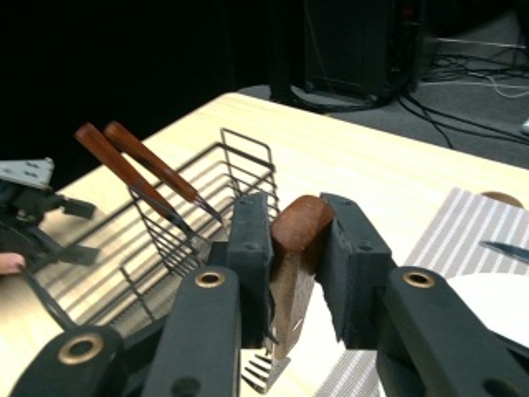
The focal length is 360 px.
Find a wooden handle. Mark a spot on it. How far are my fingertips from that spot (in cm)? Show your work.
Where the fingertips would meet: pixel (289, 219), depth ≈ 11.2 cm
Wooden handle: pixel (116, 133), depth ≈ 29.3 cm
Forward = object depth − fingertip depth = 29.3 − 11.2 = 18.1 cm
Right of the fingertips ≈ -12.7 cm
Down from the fingertips ≈ -6.0 cm
Distance = √(forward² + right² + down²) = √(18.1² + (-12.7)² + (-6.0)²) = 22.9 cm
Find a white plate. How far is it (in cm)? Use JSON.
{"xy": [519, 303], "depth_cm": 29.4}
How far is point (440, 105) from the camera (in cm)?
179.1
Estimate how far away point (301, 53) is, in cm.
181.0
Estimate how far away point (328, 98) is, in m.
1.946
